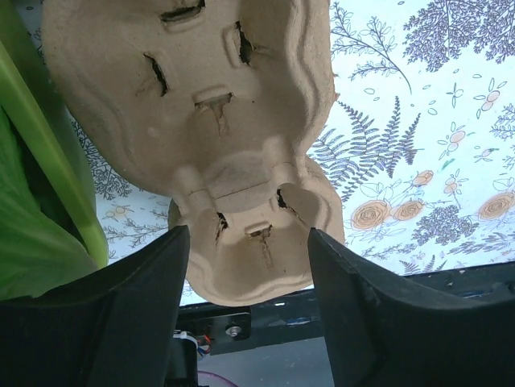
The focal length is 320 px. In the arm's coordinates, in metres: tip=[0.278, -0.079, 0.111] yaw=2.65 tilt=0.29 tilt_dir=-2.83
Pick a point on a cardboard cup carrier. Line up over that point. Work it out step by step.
Cardboard cup carrier: pixel (226, 121)
Spot straight below the gripper: (239, 202)
Error right in the picture ~ -0.001 m
Error up in the picture ~ 0.034 m
Picture right, in the arm's axes = (cos(yaw), sin(yaw)) = (cos(2.65), sin(2.65)) = (-0.882, 0.472)
Picture up, in the arm's axes = (-sin(yaw), cos(yaw)) = (-0.472, -0.882)
Move = error right * picture right + error up * picture up = -0.001 * (-0.882, 0.472) + 0.034 * (-0.472, -0.882) = (-0.015, -0.030) m
Goal = tip + move = (0.278, -0.079) + (-0.015, -0.030) = (0.263, -0.109) m
Length of the move = sqrt((-0.015)**2 + (-0.030)**2) = 0.034 m
Already lined up (within 0.02 m)? 0.034 >= 0.02, so no
